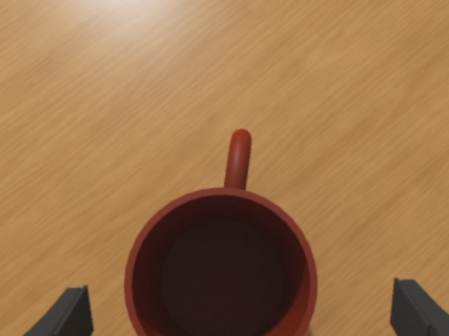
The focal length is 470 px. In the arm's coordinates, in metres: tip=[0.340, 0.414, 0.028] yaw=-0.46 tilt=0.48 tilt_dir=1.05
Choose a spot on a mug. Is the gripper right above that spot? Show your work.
Mug: pixel (221, 279)
Spot straight below the gripper: (233, 291)
Error right in the image ≈ -0.007 m
Error up in the image ≈ 0.007 m
Image right, in the arm's axes = (cos(yaw), sin(yaw)) = (cos(-0.46), sin(-0.46)) = (0.896, -0.444)
Image up, in the arm's axes = (-sin(yaw), cos(yaw)) = (0.444, 0.896)
Move = error right · image right + error up · image up = -0.007 · (0.896, -0.444) + 0.007 · (0.444, 0.896) = (-0.003, 0.009) m
New position = tip + move = (0.340, 0.414) + (-0.003, 0.009) = (0.337, 0.423) m
Length of the move = √((-0.003)² + 0.009²) = 0.009 m
Lined up (within 0.02 m)? 0.009 < 0.02, so yes
